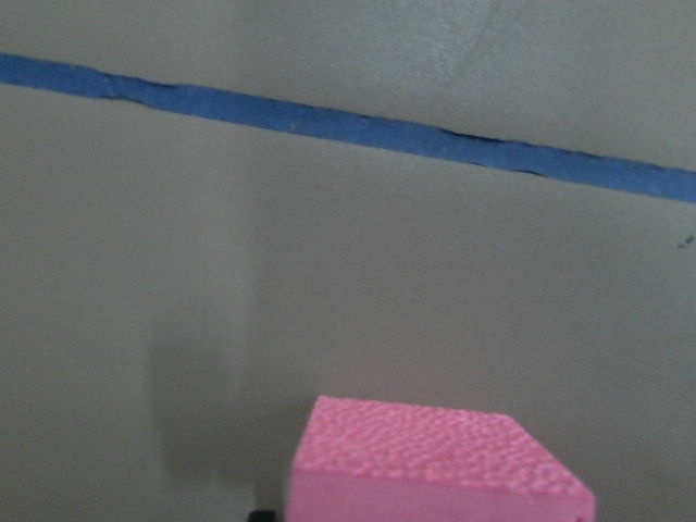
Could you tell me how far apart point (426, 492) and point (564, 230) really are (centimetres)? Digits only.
9.7
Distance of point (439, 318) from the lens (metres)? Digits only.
0.160
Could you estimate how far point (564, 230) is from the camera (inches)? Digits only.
6.3
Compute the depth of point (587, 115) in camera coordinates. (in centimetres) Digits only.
16.2
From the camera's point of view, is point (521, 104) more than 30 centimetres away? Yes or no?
No.
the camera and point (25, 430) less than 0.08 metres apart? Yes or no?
No.
